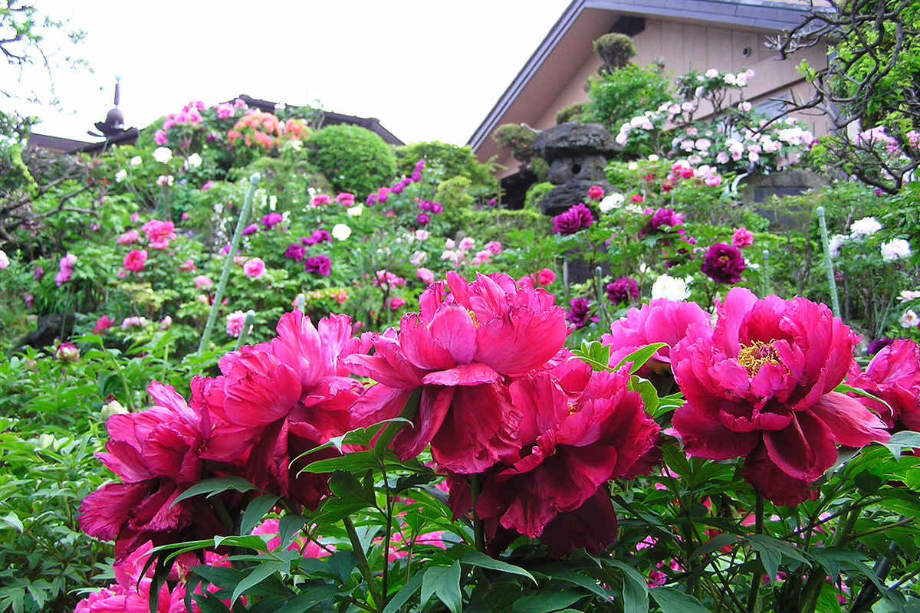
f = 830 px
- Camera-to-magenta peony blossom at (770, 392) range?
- Roughly 742 mm from the viewpoint.
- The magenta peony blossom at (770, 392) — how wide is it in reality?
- It measures about 194 mm.
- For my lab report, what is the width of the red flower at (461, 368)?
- About 186 mm.
